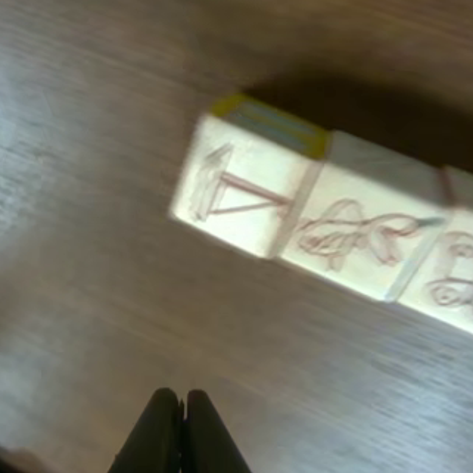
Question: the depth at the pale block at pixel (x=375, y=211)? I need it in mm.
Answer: 110

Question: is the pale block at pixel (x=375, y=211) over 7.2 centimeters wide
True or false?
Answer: false

